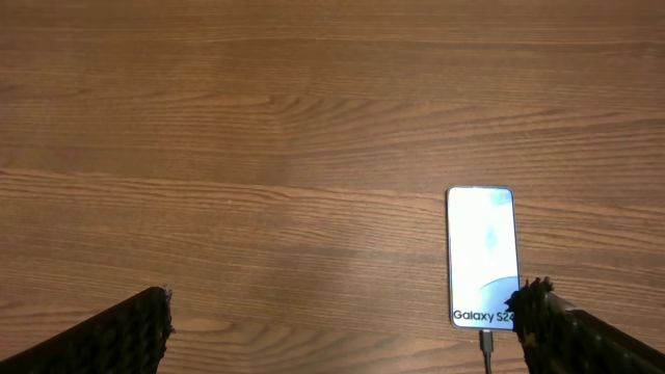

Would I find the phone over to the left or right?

right

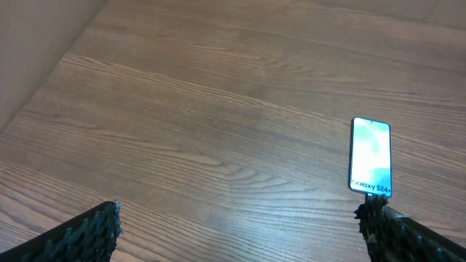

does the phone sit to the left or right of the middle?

right

